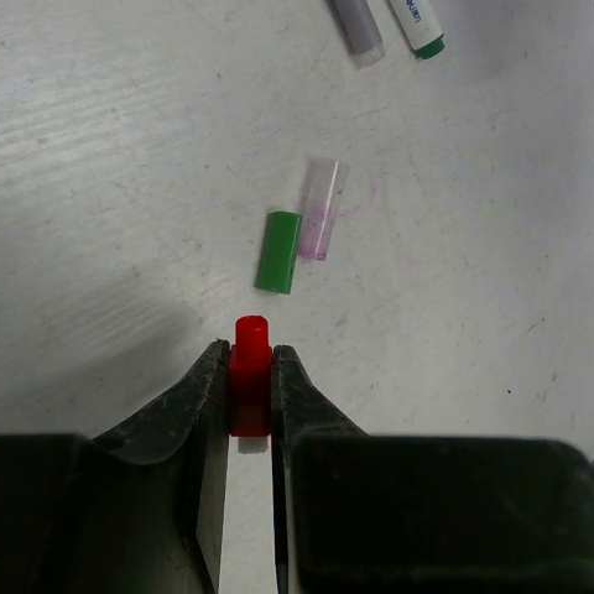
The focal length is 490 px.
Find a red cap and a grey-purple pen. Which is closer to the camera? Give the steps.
Red cap: pixel (251, 352), depth ≈ 13.9 cm
Grey-purple pen: pixel (368, 46), depth ≈ 19.1 cm
Comparison: 13.9 < 19.1
Closer: red cap
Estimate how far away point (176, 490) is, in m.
0.063
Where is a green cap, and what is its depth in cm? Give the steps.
Position in the image: (282, 234)
Edges: (272, 291), (287, 212)
Size in the image = √((287 − 272)² + (291 − 212)²) = 80 px
Actual size ≈ 3.0 cm
Depth = focal length × actual size ÷ size in the image = 490 × 3.0 ÷ 80 = 18.4 cm
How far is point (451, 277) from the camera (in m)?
0.252
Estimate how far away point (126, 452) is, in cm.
6.9
